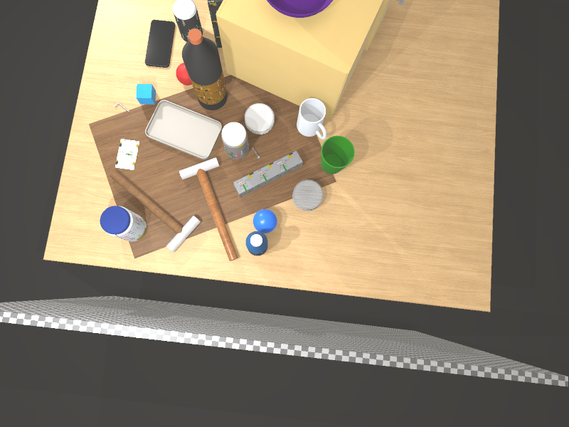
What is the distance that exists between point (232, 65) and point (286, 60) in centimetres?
22.7

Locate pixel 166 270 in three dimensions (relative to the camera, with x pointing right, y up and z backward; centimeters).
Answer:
(-32.2, -15.7, -116.4)

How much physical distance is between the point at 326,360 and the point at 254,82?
3.714ft

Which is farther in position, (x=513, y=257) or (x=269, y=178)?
(x=513, y=257)

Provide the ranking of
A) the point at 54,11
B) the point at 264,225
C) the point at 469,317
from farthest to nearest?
the point at 54,11 > the point at 469,317 > the point at 264,225

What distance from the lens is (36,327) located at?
5.639 feet

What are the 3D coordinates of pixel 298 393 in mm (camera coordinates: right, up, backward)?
(56, -725, -1716)

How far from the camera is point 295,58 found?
102.0 cm

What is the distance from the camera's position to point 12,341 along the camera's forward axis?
170.6cm

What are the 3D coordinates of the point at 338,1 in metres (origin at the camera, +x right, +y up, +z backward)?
(0.130, 0.507, -1.018)

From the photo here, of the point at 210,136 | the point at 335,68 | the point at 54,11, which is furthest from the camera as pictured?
the point at 54,11

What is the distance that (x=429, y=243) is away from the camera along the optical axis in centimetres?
120.6

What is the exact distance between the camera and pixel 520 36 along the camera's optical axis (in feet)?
6.66

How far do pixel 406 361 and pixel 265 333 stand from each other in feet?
1.08

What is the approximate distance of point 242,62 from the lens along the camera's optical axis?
1161mm

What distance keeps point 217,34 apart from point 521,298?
5.268ft

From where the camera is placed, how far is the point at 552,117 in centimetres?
196.5

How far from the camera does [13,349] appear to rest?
5.580ft

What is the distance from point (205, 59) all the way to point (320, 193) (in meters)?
0.46

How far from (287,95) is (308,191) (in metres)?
0.29

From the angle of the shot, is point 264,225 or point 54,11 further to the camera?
point 54,11

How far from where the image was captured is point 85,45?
1.93 metres

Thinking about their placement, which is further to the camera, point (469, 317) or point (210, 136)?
point (469, 317)
